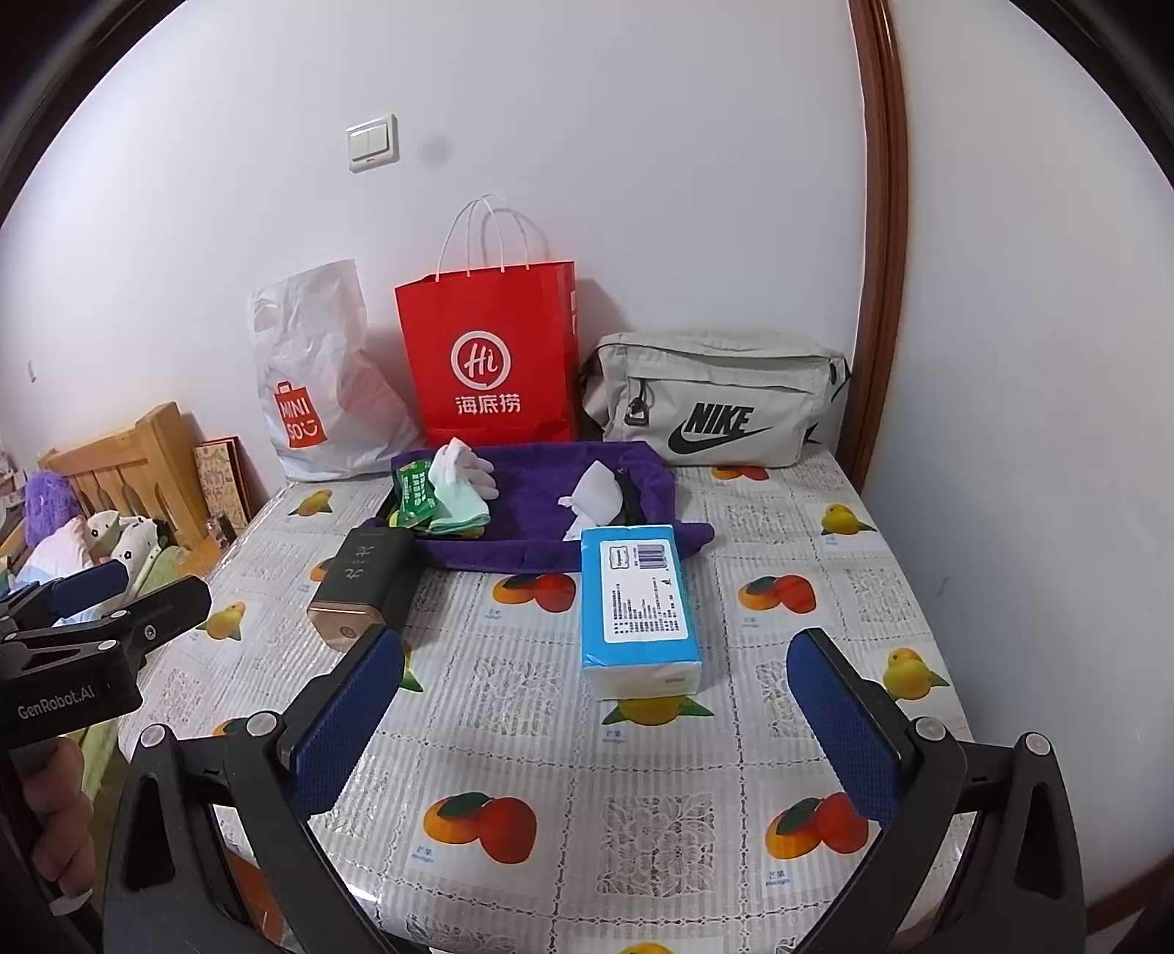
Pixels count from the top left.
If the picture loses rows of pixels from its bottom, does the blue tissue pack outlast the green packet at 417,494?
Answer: no
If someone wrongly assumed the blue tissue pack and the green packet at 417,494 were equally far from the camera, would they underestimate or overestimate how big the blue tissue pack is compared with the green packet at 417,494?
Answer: overestimate
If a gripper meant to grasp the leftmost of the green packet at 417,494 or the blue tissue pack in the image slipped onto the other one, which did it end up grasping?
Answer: the blue tissue pack
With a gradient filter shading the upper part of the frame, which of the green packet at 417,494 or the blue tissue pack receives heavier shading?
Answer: the green packet
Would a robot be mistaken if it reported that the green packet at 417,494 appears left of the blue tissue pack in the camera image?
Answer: no
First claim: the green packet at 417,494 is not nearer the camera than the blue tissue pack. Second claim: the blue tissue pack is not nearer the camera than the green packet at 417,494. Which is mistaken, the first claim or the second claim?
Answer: the second claim
